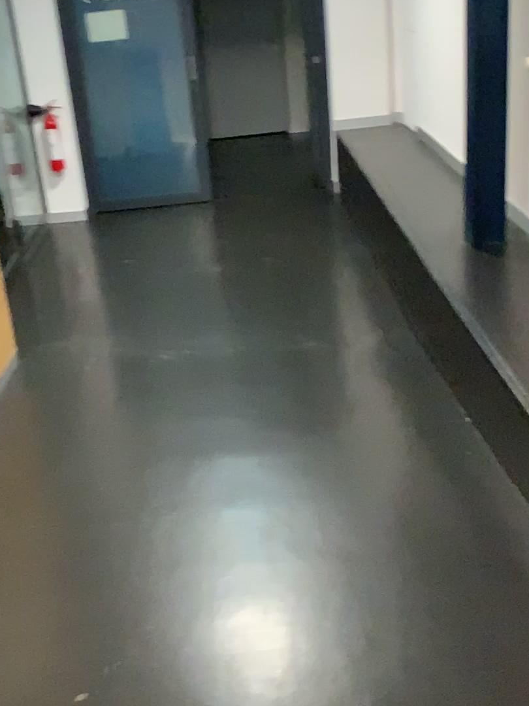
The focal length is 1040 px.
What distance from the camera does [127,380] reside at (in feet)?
15.8

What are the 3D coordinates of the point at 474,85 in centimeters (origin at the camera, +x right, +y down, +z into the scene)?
(89, -112, 449)

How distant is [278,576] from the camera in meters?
2.93

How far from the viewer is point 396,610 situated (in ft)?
8.84

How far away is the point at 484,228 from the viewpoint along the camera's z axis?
4.69 meters

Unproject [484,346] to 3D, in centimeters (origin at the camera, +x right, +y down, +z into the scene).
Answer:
(78, -2, 372)

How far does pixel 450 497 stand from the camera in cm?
333

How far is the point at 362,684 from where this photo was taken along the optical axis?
239 cm

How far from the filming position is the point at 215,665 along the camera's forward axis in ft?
8.26

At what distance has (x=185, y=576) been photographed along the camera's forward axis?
2982mm

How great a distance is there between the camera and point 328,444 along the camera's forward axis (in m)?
3.87

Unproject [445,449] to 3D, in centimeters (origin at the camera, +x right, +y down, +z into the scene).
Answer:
(65, 35, 373)
